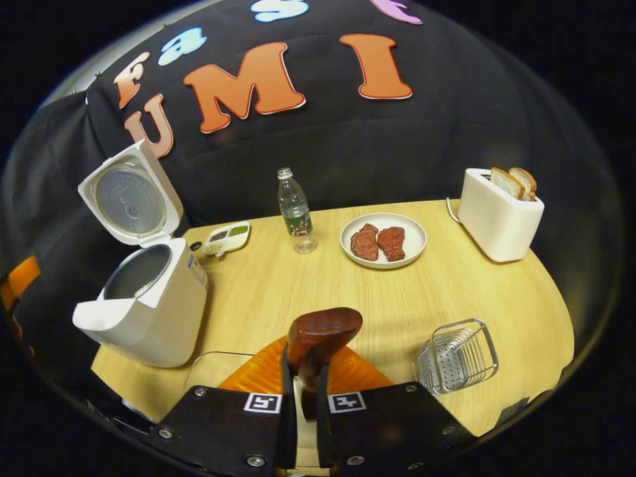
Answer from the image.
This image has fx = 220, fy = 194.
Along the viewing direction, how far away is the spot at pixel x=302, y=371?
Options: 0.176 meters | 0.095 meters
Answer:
0.095 meters
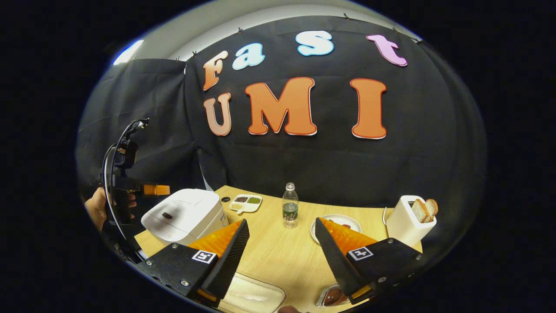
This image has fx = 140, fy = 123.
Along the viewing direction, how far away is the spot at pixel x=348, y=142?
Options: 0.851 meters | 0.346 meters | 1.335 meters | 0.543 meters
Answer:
0.543 meters
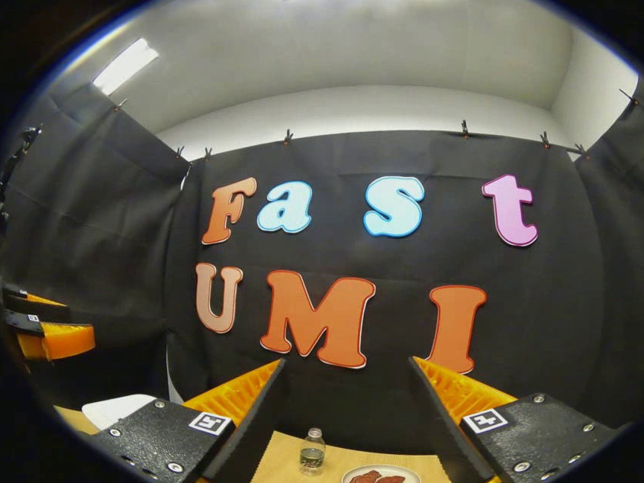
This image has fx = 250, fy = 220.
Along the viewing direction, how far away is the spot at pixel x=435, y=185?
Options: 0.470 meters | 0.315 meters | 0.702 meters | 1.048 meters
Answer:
0.702 meters
